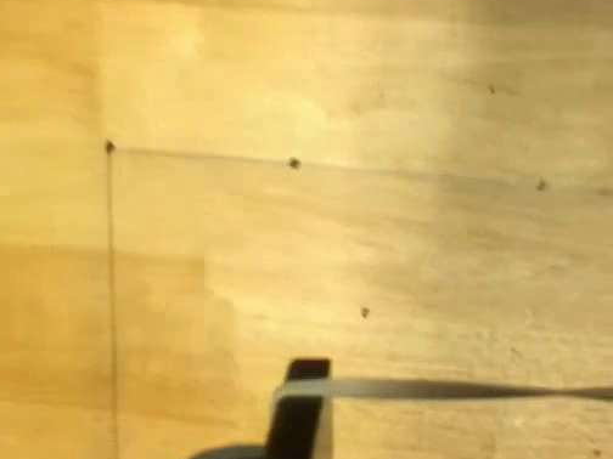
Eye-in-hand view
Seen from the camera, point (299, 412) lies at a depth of 13.6 cm.
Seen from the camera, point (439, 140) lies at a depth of 44.2 cm.
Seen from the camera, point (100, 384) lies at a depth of 52.6 cm.
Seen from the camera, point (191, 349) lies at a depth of 50.6 cm.
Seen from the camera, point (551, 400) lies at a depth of 45.9 cm.
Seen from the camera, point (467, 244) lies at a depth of 45.0 cm.
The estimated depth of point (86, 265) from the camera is 51.1 cm.
